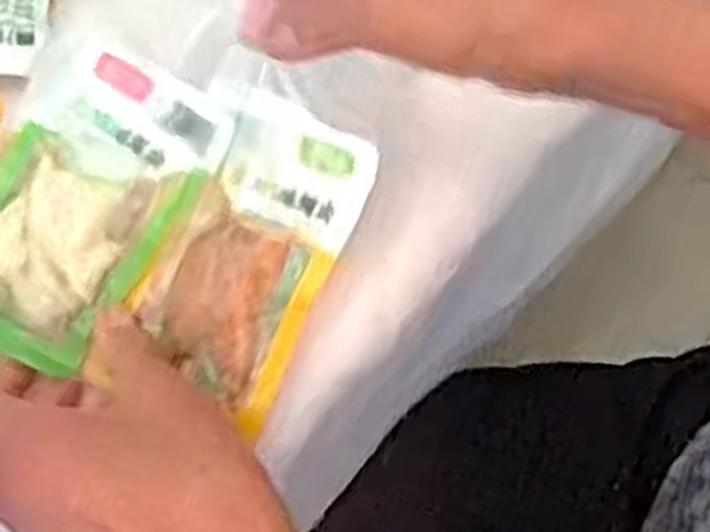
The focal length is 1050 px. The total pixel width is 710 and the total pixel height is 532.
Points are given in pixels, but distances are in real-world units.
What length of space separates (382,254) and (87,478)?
16.6 cm

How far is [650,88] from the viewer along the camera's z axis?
364 millimetres

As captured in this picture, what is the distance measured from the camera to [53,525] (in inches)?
14.79

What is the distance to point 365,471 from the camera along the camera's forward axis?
0.646m

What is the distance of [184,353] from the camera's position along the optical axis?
0.448m

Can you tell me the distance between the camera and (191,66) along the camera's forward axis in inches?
17.65

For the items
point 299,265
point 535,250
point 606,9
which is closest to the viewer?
point 606,9

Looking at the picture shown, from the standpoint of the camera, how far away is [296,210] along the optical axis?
1.464ft

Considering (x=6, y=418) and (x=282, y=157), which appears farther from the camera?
(x=282, y=157)

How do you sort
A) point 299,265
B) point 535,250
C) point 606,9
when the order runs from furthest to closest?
point 535,250
point 299,265
point 606,9

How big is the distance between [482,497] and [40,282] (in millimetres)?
306

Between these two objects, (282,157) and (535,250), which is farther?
(535,250)

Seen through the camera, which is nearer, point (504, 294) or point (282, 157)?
point (282, 157)

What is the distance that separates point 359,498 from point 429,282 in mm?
212

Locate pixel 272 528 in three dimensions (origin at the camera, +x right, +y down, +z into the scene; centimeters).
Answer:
(-2.8, 9.0, 36.6)

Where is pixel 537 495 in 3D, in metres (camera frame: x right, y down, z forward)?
(0.105, 0.132, 0.607)

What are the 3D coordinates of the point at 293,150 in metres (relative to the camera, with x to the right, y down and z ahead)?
(-0.026, -0.050, 0.449)

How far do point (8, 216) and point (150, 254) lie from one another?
2.52 inches

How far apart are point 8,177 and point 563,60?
245mm

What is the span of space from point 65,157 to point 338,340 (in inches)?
5.63

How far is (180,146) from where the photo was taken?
0.451 metres

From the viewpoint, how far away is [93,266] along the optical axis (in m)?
0.445

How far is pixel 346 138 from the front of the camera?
441 mm
